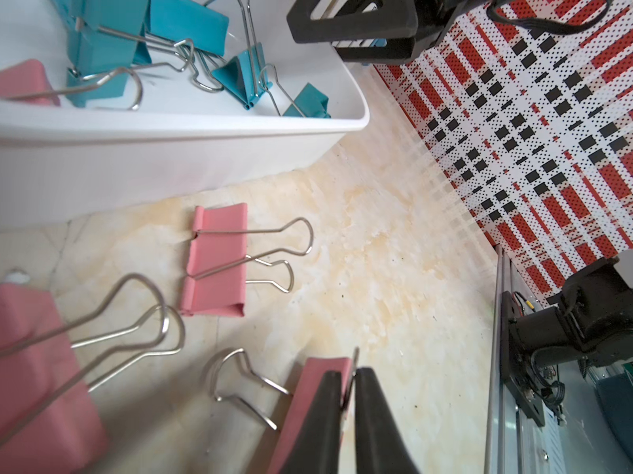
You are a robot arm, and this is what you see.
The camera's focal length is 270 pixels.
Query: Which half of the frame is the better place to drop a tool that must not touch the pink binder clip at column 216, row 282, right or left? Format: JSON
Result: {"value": "right"}
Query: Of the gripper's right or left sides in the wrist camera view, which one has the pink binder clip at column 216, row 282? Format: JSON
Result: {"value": "left"}
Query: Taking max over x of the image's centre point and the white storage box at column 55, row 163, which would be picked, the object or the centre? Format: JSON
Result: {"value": "the centre"}
